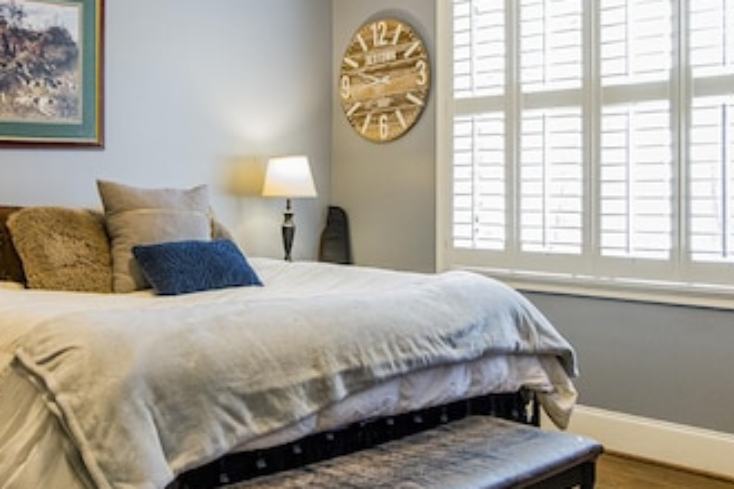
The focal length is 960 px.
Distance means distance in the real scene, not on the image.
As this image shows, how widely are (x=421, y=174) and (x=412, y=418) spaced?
88.8 inches

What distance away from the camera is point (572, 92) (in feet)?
14.4

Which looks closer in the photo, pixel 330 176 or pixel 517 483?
pixel 517 483

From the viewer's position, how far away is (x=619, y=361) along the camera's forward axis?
172 inches

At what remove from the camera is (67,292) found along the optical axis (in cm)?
342

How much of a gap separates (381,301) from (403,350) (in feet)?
0.57

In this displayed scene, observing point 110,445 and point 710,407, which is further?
point 710,407

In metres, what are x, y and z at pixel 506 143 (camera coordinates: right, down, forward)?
(0.66, -0.49, 4.68)

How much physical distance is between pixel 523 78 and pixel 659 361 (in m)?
1.42

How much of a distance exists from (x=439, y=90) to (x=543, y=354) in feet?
6.56

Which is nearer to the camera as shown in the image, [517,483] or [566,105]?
[517,483]

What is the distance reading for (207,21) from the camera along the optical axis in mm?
4880

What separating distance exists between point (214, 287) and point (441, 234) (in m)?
1.77

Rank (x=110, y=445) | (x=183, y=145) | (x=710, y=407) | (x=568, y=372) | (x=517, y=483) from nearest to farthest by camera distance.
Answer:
(x=110, y=445) < (x=517, y=483) < (x=568, y=372) < (x=710, y=407) < (x=183, y=145)

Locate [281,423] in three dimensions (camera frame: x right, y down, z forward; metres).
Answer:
(-0.22, 0.46, 2.50)

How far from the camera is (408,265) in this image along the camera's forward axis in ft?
17.1

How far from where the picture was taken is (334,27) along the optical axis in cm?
550

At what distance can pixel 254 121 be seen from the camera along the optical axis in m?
5.13

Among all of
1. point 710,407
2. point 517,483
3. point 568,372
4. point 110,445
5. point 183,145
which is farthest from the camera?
point 183,145

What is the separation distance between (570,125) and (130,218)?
203 cm

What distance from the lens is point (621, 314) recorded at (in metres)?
4.34

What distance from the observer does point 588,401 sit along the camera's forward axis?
4484 millimetres

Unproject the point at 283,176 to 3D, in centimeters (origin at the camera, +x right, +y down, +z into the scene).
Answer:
(-43, -35, 494)
